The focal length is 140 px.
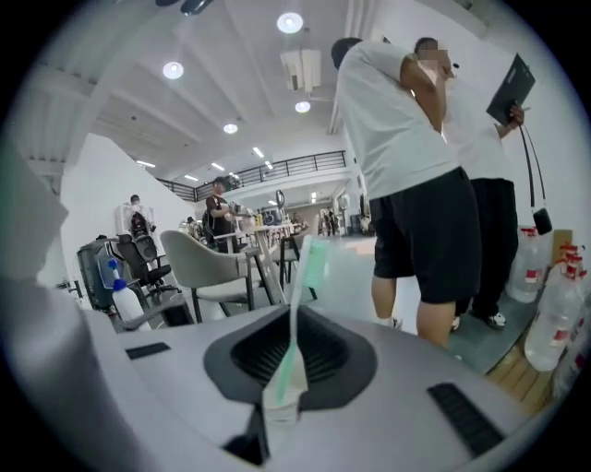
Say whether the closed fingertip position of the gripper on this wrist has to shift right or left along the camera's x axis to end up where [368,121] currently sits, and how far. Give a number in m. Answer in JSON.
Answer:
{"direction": "right", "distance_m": 0.238}

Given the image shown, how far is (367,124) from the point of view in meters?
0.353

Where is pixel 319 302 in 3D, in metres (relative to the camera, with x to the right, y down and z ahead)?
(0.204, 0.637, 1.238)

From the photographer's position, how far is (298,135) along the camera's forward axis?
206.82 inches

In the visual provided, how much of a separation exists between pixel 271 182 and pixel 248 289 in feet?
18.703

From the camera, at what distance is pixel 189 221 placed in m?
3.721

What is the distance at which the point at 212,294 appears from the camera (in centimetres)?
68.8

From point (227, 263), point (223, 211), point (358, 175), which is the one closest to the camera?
point (227, 263)

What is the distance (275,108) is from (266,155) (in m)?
1.962

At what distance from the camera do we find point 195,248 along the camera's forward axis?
503mm

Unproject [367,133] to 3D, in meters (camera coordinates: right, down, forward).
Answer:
(0.229, -0.340, 0.370)

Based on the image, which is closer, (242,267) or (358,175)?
(242,267)

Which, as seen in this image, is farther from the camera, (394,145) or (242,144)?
(242,144)

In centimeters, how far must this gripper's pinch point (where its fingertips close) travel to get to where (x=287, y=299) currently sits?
141.2

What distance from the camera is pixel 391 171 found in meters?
0.355

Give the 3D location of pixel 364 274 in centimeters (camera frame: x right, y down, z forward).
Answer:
(85.5, 49.4, 165.2)

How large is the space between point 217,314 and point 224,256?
1.327 metres

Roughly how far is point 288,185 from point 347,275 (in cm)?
487.9

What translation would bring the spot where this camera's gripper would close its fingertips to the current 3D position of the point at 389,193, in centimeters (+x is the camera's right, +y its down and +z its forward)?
(30.4, -19.2, 28.7)

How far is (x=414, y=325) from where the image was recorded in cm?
71.8

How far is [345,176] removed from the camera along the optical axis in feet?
18.075

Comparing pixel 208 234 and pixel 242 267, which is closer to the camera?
pixel 242 267

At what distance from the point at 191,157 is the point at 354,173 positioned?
7233 mm

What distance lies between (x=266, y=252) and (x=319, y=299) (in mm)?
698

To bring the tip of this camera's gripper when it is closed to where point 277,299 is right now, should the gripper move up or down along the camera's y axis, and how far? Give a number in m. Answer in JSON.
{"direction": "down", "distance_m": 0.578}

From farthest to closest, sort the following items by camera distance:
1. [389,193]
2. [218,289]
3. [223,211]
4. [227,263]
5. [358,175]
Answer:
[358,175]
[223,211]
[218,289]
[227,263]
[389,193]

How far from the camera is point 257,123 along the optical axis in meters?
4.863
